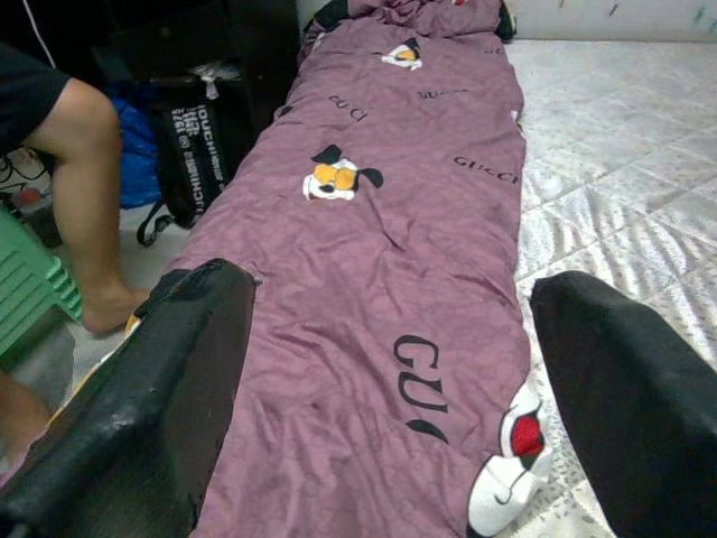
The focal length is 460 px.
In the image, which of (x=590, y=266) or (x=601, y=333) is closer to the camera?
(x=601, y=333)

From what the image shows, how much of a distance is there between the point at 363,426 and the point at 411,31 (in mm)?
1015

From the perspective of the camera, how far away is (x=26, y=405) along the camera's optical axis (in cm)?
83.4

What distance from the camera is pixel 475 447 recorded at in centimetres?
35.4

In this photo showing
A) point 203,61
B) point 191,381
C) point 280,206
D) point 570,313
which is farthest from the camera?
point 203,61

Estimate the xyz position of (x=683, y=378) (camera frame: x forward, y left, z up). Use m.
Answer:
(0.061, -0.043, -0.015)

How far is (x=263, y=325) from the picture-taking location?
0.48 metres

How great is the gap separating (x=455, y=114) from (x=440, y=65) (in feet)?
0.67

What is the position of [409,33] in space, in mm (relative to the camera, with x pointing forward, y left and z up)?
(1078, -120, 551)

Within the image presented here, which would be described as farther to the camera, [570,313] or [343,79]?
[343,79]

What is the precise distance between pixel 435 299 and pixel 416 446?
0.18 m

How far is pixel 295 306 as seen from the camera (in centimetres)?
49.1

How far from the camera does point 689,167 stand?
708mm

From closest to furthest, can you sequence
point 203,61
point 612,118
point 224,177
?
point 612,118 < point 203,61 < point 224,177

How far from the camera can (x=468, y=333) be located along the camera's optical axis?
1.431 feet

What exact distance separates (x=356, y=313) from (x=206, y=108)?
2.894 ft

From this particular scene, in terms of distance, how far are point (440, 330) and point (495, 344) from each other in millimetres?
55

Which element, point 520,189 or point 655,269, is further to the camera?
point 520,189

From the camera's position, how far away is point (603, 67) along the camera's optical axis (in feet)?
3.35

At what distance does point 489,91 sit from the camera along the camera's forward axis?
2.852 ft

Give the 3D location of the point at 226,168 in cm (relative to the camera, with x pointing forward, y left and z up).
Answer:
(122.1, 35.4, 25.9)

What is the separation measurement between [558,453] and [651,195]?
45.3 cm

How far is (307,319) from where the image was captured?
1.538ft
